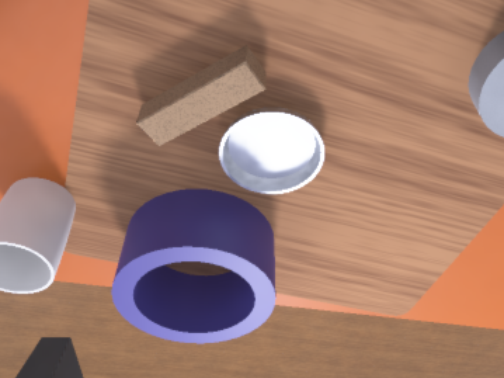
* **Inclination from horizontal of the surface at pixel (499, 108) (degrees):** 0
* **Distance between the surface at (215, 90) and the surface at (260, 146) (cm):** 5.5
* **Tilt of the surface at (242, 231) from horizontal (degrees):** 90
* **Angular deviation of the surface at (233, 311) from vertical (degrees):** 0
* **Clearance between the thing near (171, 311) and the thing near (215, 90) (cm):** 4.9
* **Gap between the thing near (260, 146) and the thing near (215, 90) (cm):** 1.2
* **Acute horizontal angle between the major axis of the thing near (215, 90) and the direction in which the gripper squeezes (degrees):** 30
